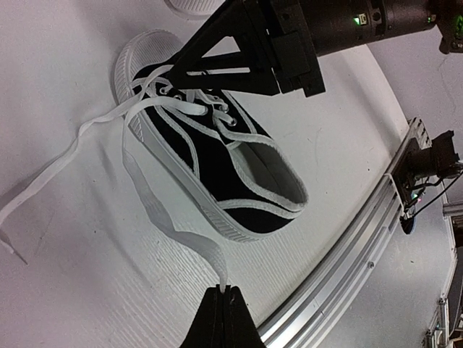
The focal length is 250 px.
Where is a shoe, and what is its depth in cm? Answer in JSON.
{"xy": [240, 179], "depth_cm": 19.7}
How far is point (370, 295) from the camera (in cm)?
32.4
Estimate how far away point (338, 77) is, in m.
0.409
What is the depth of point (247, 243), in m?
0.261
